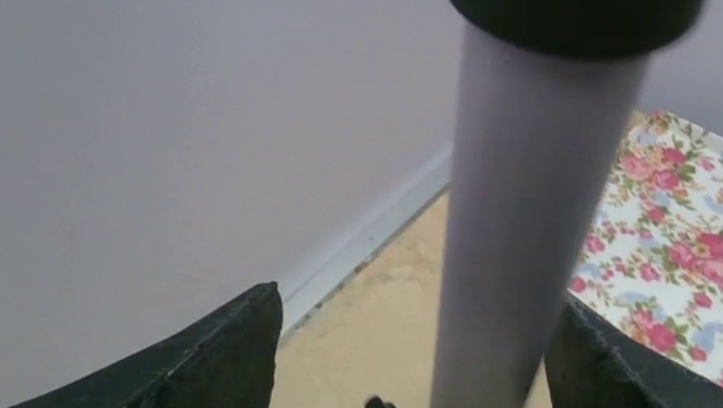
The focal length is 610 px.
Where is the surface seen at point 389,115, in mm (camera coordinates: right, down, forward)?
(25, -74, 518)

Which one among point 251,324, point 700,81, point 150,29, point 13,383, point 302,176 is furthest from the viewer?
point 700,81

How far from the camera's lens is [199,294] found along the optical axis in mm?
446

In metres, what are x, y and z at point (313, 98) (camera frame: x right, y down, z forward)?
(-0.031, -0.073, 0.430)

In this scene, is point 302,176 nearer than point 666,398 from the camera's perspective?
No

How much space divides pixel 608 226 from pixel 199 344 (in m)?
0.513

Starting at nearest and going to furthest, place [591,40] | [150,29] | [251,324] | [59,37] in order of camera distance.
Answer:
[591,40] → [251,324] → [59,37] → [150,29]

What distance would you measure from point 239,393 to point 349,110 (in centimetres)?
36.7

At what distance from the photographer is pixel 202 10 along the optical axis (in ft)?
1.063

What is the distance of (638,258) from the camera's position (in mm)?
523

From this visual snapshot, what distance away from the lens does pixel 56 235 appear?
0.329m

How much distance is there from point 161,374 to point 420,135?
0.503 m

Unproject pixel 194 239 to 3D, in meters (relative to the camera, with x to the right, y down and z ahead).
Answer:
(-0.106, 0.023, 0.410)

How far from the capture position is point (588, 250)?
0.532 m

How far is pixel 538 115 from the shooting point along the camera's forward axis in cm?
6.1

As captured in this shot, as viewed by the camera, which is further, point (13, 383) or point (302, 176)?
point (302, 176)

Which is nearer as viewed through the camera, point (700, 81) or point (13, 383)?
point (13, 383)

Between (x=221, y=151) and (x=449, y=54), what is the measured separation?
247mm

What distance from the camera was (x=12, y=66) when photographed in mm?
269

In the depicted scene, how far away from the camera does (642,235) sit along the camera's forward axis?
540mm

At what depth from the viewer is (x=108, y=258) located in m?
0.363

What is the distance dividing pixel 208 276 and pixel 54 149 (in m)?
0.163

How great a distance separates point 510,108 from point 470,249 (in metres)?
0.025
